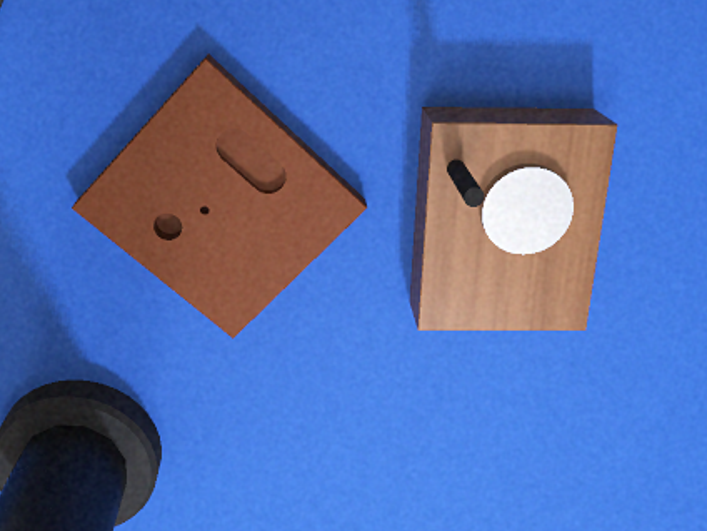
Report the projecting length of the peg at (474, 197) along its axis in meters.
about 0.04 metres

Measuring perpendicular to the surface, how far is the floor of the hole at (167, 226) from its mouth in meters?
about 0.01 metres

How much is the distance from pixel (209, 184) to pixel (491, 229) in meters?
about 0.14 metres

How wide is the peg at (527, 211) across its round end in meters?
about 0.04 metres

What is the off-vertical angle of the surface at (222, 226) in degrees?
about 90°

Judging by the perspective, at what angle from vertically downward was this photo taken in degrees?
about 23°

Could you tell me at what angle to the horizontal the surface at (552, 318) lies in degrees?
about 0°

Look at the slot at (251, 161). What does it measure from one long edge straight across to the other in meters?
about 0.02 metres

